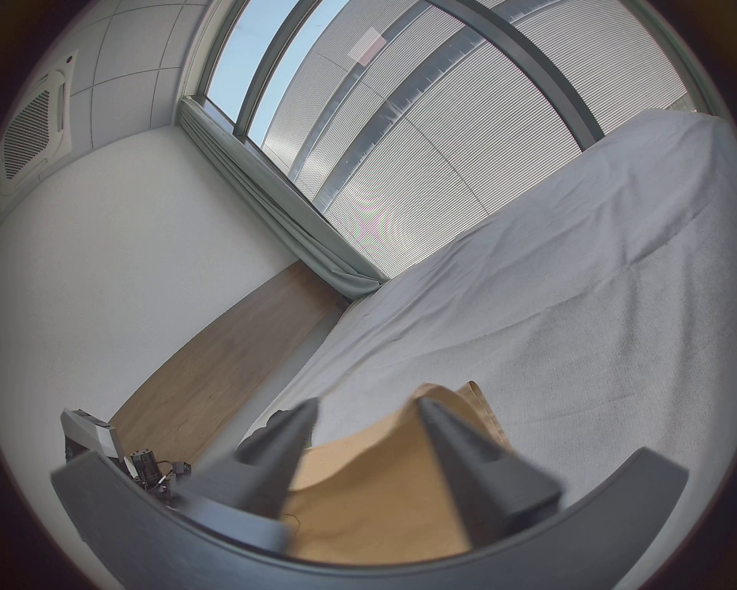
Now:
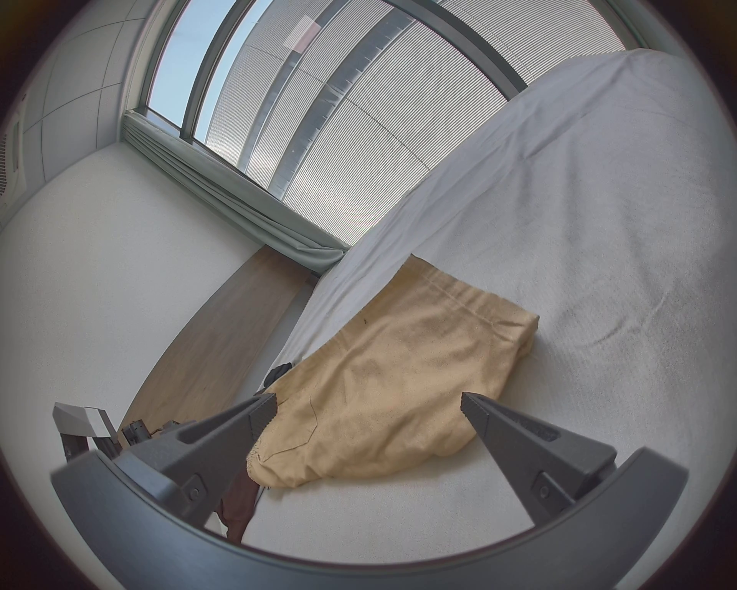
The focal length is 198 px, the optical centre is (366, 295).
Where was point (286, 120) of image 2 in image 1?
[341, 134]
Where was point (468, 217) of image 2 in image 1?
[546, 332]
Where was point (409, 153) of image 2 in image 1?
[465, 187]
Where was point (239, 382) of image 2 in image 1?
[246, 398]
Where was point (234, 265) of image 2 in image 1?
[266, 274]
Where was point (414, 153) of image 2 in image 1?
[471, 188]
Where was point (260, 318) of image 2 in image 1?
[281, 336]
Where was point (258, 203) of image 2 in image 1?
[300, 216]
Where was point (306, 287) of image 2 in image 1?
[334, 311]
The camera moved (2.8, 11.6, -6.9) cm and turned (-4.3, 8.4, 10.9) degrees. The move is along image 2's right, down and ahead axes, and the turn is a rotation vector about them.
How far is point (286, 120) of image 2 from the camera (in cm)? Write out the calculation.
Match in image 1: (341, 134)
Lens distortion: too large to triangulate
Estimated depth ~ 86.2 cm
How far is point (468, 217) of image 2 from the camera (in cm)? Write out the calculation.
Match in image 1: (546, 332)
Lens distortion: too large to triangulate
Estimated depth ~ 28.8 cm
